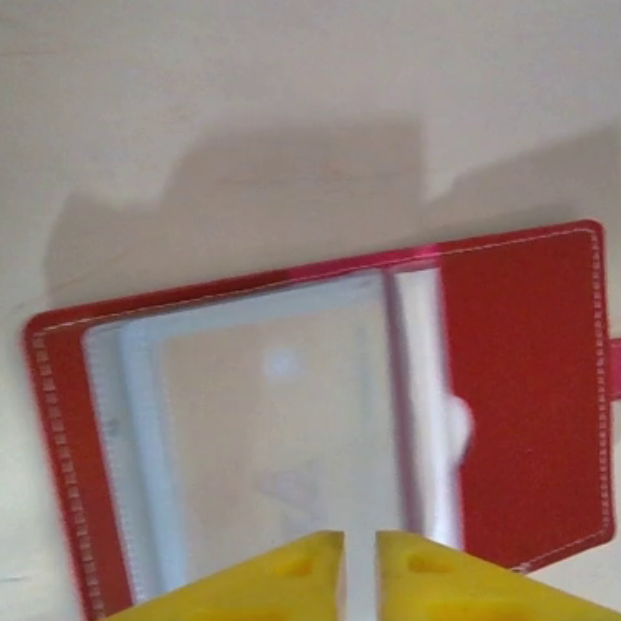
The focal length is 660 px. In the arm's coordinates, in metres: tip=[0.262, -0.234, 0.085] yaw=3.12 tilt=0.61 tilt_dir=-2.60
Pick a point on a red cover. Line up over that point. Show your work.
Red cover: pixel (523, 289)
Spot straight below the gripper: (218, 445)
Offset right in the image ≈ 0.088 m
Offset up in the image ≈ 0.030 m
Image right, in the arm's axes = (cos(yaw), sin(yaw)) = (cos(3.12), sin(3.12)) = (-1.000, 0.022)
Image up, in the arm's axes = (-sin(yaw), cos(yaw)) = (-0.022, -1.000)
Move = offset right × image right + offset up × image up = 0.088 × (-1.000, 0.022) + 0.030 × (-0.022, -1.000) = (-0.089, -0.028) m
Goal = tip + move = (0.262, -0.234) + (-0.089, -0.028) = (0.173, -0.262) m
Length of the move = √((-0.089)² + (-0.028)²) = 0.093 m
Lined up already (within 0.02 m)? 0.093 ≥ 0.02, so no
